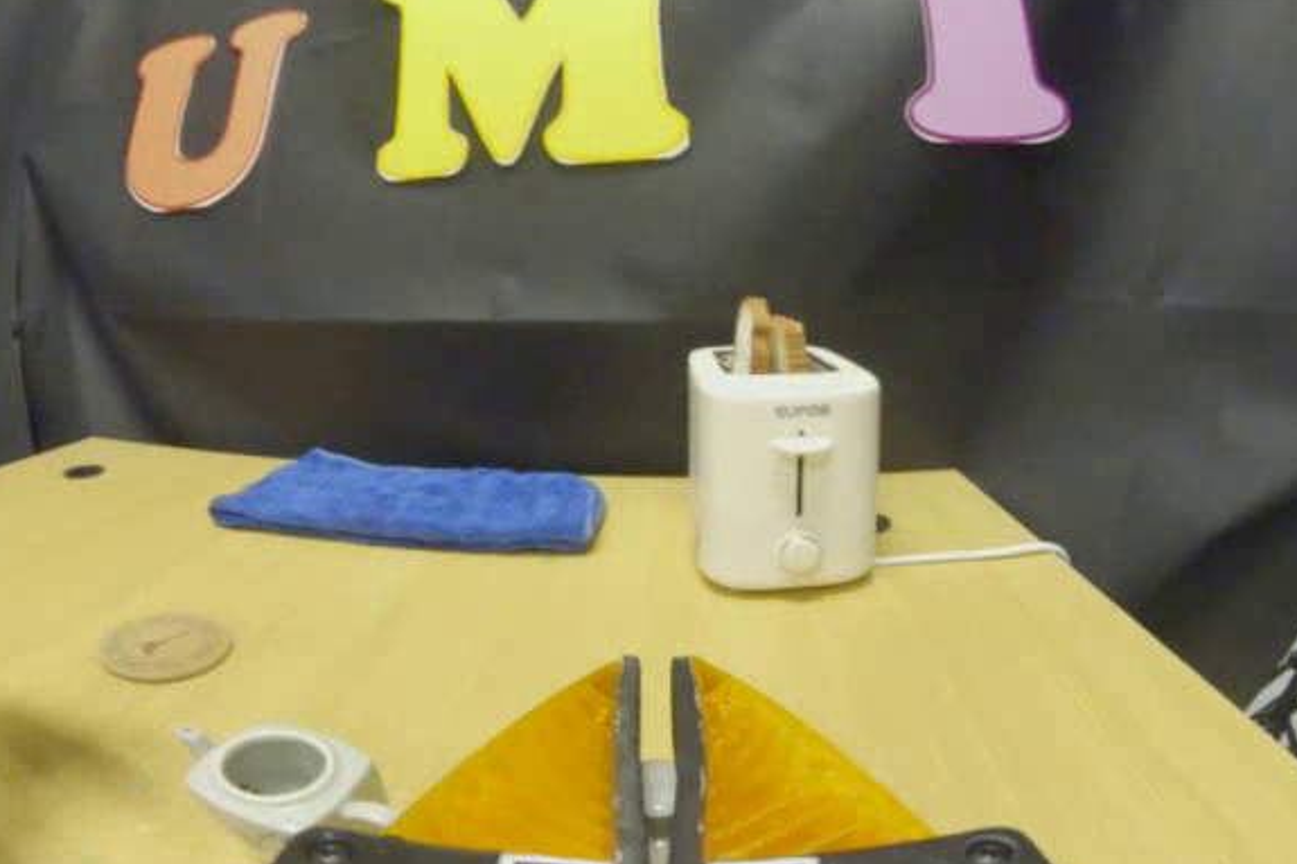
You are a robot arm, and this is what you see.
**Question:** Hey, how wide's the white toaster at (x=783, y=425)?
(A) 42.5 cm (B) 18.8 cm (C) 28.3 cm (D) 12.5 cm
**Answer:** D

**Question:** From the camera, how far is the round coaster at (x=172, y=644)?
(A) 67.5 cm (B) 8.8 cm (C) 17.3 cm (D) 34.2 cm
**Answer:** D

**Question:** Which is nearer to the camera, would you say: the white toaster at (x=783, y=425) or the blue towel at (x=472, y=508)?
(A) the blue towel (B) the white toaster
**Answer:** B

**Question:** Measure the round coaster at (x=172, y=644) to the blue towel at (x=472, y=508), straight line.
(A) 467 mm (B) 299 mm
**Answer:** B

